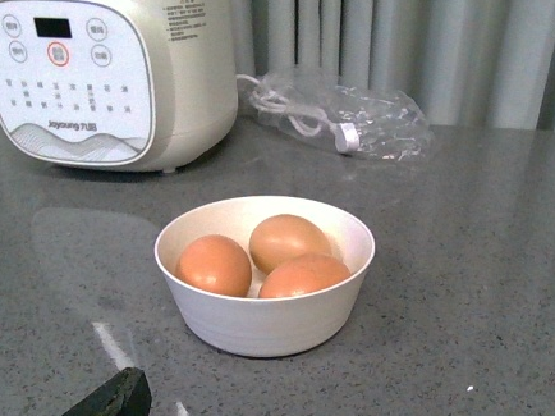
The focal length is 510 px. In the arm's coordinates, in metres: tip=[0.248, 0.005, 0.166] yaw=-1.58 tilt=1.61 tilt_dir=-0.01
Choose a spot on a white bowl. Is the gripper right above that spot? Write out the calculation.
White bowl: pixel (258, 328)
Spot straight below the gripper: below the picture
Gap right in the picture ~ -0.033 m
Gap up in the picture ~ 0.126 m
Picture right, in the arm's axes = (cos(yaw), sin(yaw)) = (cos(-1.58), sin(-1.58)) = (-0.009, -1.000)
Picture up, in the arm's axes = (-sin(yaw), cos(yaw)) = (1.000, -0.009)
Move = gap right * picture right + gap up * picture up = -0.033 * (-0.009, -1.000) + 0.126 * (1.000, -0.009) = (0.126, 0.032) m
New position = tip + move = (0.248, 0.005) + (0.126, 0.032) = (0.374, 0.037) m
Length of the move = sqrt(0.126**2 + 0.032**2) = 0.130 m
Lined up (within 0.02 m)? 0.130 >= 0.02, so no
